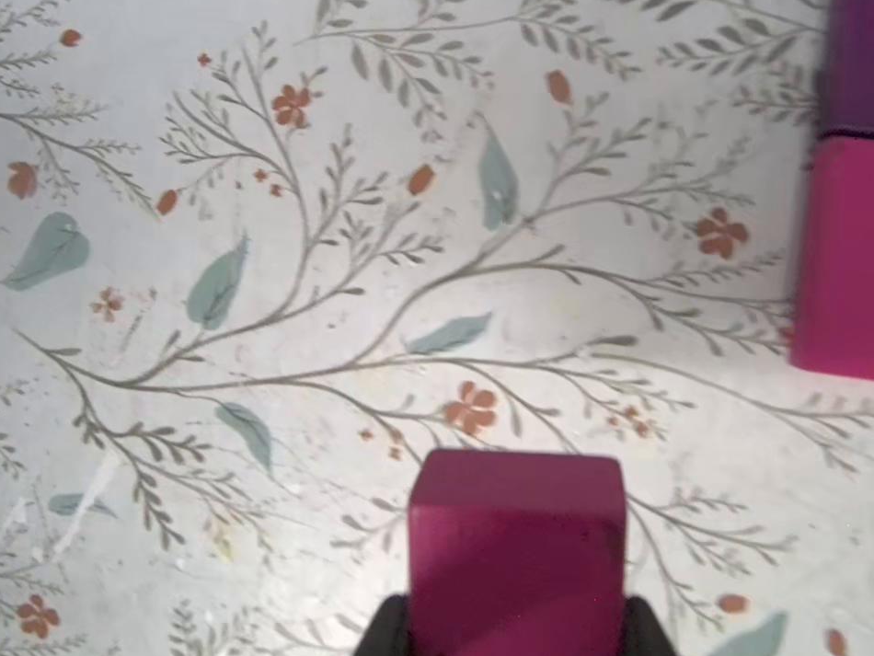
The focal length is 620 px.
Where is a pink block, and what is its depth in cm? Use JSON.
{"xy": [516, 519], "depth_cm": 8.3}
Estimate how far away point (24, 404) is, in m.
0.210
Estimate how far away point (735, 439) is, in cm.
18.5
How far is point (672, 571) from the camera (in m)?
0.188
